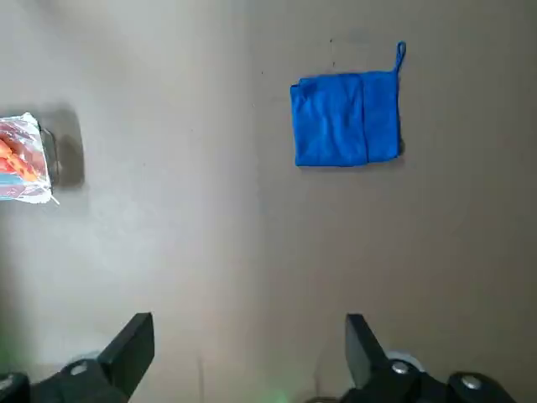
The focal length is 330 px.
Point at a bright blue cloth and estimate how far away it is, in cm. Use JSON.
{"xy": [346, 113], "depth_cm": 53.0}
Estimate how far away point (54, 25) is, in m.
0.56
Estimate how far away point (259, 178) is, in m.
0.57
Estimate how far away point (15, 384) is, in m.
0.09
